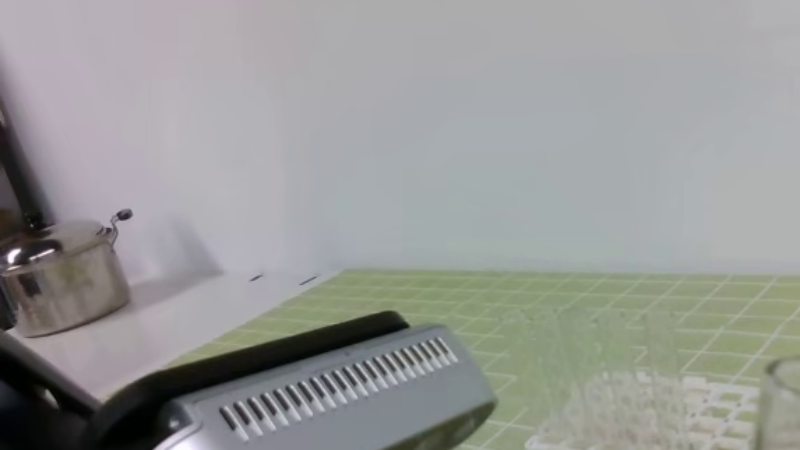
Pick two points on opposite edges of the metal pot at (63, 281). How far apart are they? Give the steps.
Real size ≈ 18.4 cm
Opposite edges: (59, 223), (83, 322)
Apparent size = √((83 − 59)² + (322 − 223)²) = 102 px
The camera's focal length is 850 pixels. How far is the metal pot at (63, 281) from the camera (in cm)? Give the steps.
Depth = focal length × real size ÷ apparent size = 850 × 18.4 ÷ 102 = 153.3 cm
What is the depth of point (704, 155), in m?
0.846
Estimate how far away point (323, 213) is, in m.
1.262
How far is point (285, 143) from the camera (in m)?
1.247
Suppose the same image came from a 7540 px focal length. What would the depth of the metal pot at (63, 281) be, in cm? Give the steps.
Depth = focal length × real size ÷ apparent size = 7540 × 18.4 ÷ 102 = 1360.2 cm
